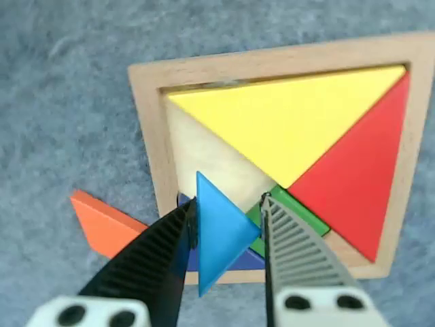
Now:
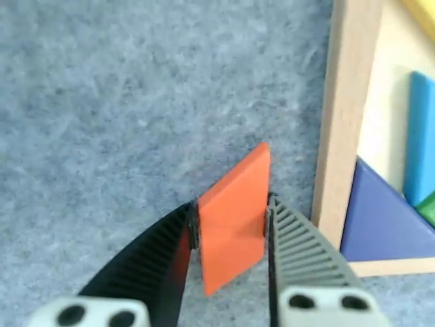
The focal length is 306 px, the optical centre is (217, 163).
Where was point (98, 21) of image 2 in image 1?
[1, 113]
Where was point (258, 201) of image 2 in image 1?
[121, 226]
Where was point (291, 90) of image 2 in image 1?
[131, 152]
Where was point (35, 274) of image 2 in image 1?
out of view
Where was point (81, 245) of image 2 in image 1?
[8, 258]
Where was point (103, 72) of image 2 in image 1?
[8, 142]
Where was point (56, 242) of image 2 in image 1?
out of view
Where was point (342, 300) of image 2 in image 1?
on the gripper
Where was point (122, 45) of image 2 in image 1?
[17, 126]
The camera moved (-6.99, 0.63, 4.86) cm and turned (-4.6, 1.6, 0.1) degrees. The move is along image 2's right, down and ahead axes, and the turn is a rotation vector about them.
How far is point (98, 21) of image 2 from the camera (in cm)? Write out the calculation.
Same point in image 1: (1, 113)
Lens distortion: small
Corrected for the turn = (1, 113) rotated by (4.6, -1.6, -0.1) degrees = (-16, 86)
Disparity in x = -16 - 98 = -114 px
Pixels from centre = -16 - 217 = -233 px
Depth = (focal length * move right - pixels from centre * move ahead) / disparity = (306 * (-6.99) - (-233) * 4.86) / (-114) = (-2138.94 - (-1132.38)) / (-114) = -1006.56 / (-114) = 8.8 cm
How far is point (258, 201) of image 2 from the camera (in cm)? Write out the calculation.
Same point in image 1: (121, 226)
Lens distortion: small
Corrected for the turn = (121, 226) rotated by (4.6, -1.6, -0.1) degrees = (113, 201)
Disparity in x = 113 - 258 = -145 px
Pixels from centre = 113 - 217 = -104 px
Depth = (focal length * move right - pixels from centre * move ahead) / disparity = (306 * (-6.99) - (-104) * 4.86) / (-145) = (-2138.94 - (-505.44)) / (-145) = -1633.5 / (-145) = 11.3 cm
